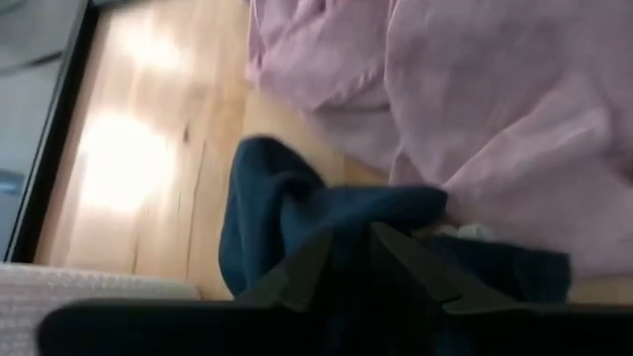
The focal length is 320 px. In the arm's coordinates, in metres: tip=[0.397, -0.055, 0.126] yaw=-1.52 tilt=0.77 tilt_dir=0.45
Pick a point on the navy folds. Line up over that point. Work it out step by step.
Navy folds: at (287, 202)
Spot straight below the gripper: (400, 268)
Gap right in the image ≈ -0.043 m
Gap up in the image ≈ 0.027 m
Image right, in the arm's axes = (cos(yaw), sin(yaw)) = (cos(-1.52), sin(-1.52)) = (0.051, -0.999)
Image up, in the arm's axes = (-sin(yaw), cos(yaw)) = (0.999, 0.051)
Move = gap right × image right + gap up × image up = -0.043 × (0.051, -0.999) + 0.027 × (0.999, 0.051) = (0.025, 0.044) m
Goal = tip + move = (0.397, -0.055) + (0.025, 0.044) = (0.422, -0.011) m
Length of the move = √(0.025² + 0.044²) = 0.051 m
Lined up before moving (within 0.02 m)? 0.051 ≥ 0.02, so no
